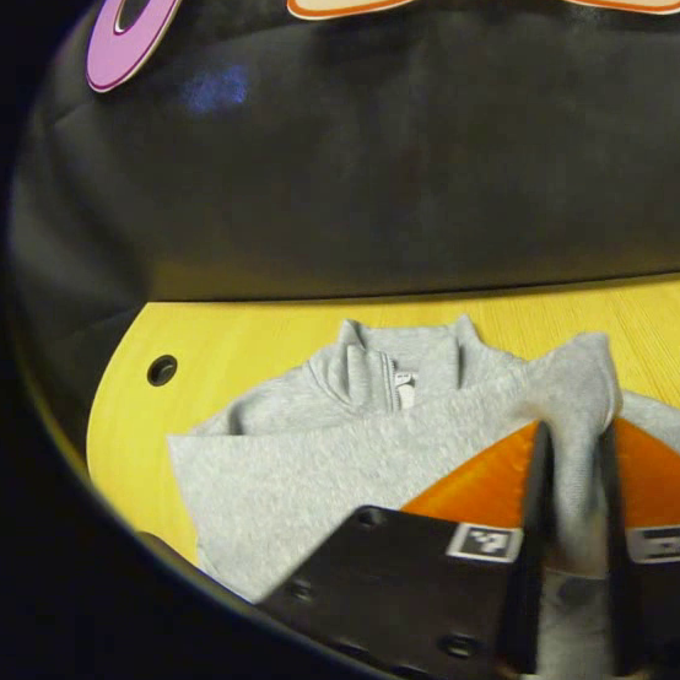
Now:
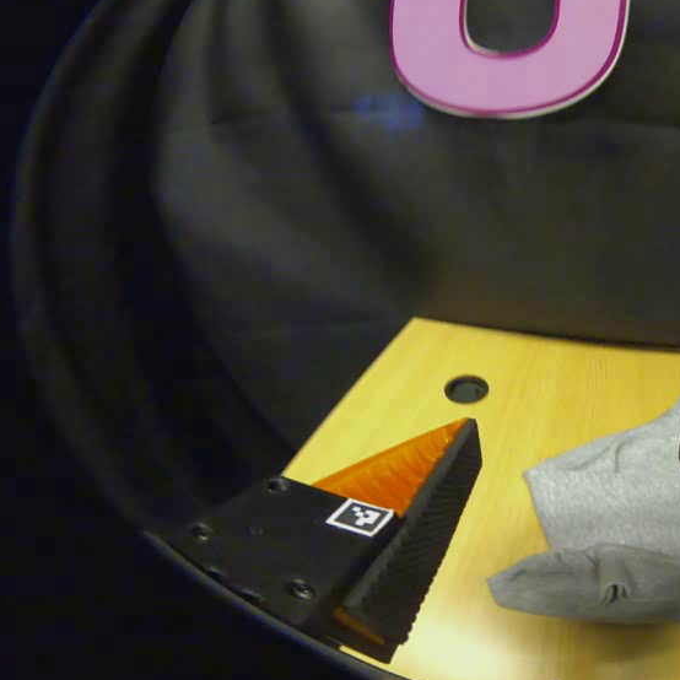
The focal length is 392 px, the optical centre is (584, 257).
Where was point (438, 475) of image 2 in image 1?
on the gripper
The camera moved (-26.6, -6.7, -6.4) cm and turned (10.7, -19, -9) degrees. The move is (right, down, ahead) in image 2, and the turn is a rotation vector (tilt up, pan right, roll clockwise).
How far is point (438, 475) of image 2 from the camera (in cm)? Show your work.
Same point in image 1: it moves with the camera, so can't triangulate
Depth: about 8.9 cm
